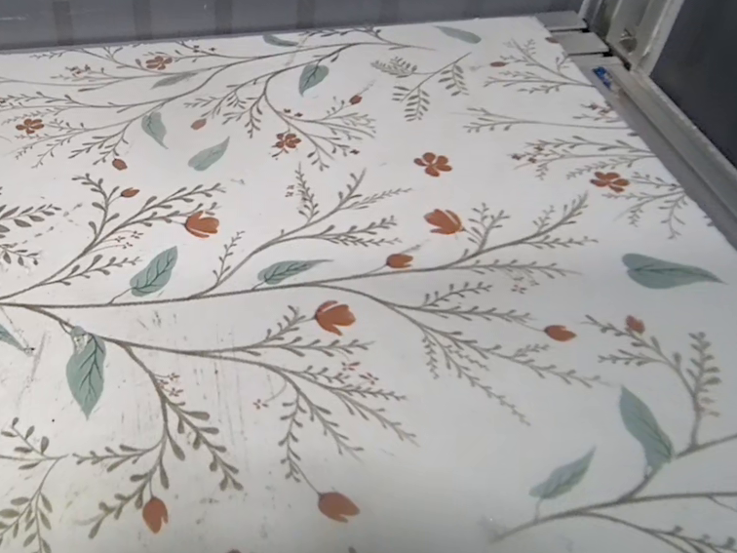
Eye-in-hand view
(1) Along the viewing direction, how far away is point (399, 472)? Answer in a sentence.
Solution: Along the camera's viewing axis, point (399, 472) is 9.0 in out.
(2) ok so point (516, 490) and point (408, 270), which one is further away from the camera in this shot
Answer in a sentence.
Solution: Comparing point (408, 270) and point (516, 490), the more distant object is point (408, 270).
(3) Now find how far point (408, 270) is from point (552, 444). Answer in a sentence.
Solution: Taking depth into account, point (552, 444) and point (408, 270) are 3.2 in apart.
(4) Could you estimate how far point (156, 435) is from the camera? Answer in a sentence.
Solution: Point (156, 435) sits 8.7 in from the camera.
(5) Tell me the distance between point (529, 350) and point (399, 472). Answer in a sentence.
Solution: The distance separating point (529, 350) and point (399, 472) is roughly 2.9 in.
